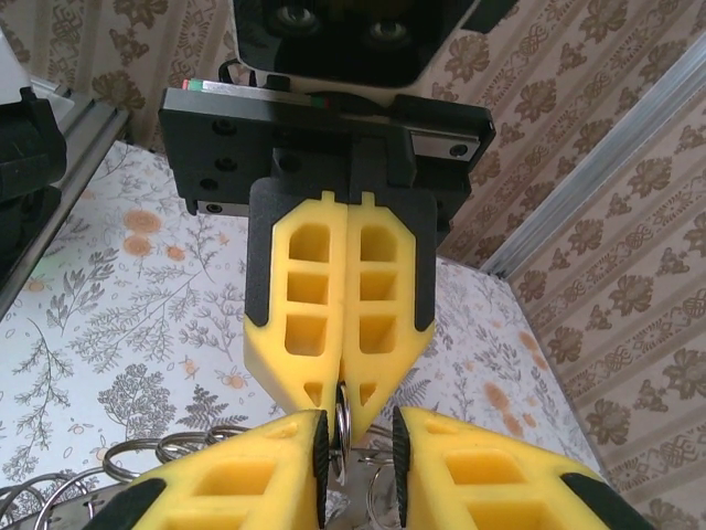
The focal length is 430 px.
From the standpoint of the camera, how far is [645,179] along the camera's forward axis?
693mm

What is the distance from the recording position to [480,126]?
0.463 ft

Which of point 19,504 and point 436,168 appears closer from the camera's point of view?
point 436,168

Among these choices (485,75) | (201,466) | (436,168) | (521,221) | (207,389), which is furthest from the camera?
(521,221)

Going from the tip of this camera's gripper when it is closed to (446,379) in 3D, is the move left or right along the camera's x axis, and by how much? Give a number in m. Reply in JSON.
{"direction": "right", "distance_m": 0.115}

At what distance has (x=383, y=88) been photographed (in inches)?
5.08

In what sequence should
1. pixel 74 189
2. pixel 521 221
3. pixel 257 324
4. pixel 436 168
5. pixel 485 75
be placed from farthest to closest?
1. pixel 521 221
2. pixel 485 75
3. pixel 74 189
4. pixel 436 168
5. pixel 257 324

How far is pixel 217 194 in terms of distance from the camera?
14.4 cm

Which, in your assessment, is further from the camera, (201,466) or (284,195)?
(284,195)

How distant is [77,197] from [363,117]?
457 millimetres

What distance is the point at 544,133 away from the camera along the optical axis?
2.365 feet

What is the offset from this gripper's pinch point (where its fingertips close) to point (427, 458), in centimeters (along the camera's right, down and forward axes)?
(1.0, -0.5, -2.5)

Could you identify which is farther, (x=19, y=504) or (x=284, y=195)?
(x=19, y=504)

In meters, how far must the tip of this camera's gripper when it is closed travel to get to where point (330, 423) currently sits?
0.02

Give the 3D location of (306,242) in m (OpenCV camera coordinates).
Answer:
(-0.014, -0.006, 0.117)

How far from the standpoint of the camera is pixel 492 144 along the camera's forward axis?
72.5 cm

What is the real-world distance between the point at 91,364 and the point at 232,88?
324mm

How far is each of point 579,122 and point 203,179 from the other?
0.74 meters

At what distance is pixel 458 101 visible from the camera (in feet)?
2.19

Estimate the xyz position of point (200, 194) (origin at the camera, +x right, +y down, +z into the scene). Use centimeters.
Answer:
(-5.2, -2.3, 14.4)

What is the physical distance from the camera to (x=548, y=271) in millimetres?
816

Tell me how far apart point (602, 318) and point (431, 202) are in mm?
691

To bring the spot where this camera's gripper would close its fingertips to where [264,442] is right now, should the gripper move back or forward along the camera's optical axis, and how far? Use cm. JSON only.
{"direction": "back", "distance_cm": 1.8}

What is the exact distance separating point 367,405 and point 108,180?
1.679 feet

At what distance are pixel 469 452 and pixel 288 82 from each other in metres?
0.11

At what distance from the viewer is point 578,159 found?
76.3 cm

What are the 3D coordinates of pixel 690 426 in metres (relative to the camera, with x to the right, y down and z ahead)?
(0.427, 0.207, 0.544)
